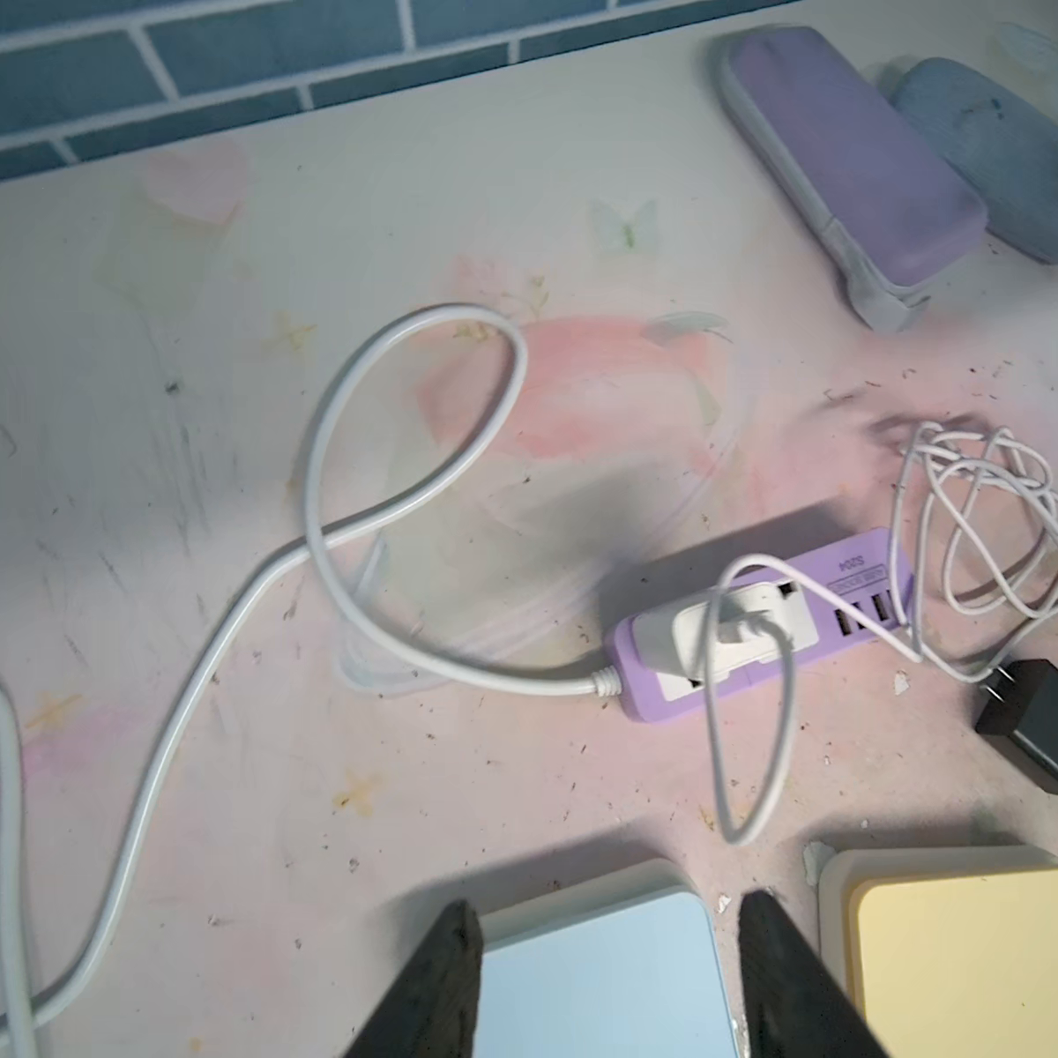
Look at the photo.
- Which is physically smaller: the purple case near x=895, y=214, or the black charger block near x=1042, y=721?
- the black charger block
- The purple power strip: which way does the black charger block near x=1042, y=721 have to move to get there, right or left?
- left
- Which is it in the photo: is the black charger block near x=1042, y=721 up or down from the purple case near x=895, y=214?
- down
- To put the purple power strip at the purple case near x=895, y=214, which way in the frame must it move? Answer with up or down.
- up
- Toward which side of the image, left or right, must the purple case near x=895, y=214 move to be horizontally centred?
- left
